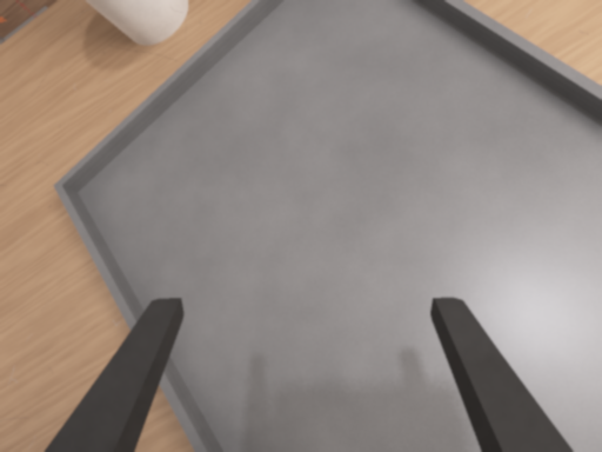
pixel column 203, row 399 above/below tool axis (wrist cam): 98mm down
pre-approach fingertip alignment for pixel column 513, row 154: 88mm right; 3mm up
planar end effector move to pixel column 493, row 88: 84mm right; 25mm up
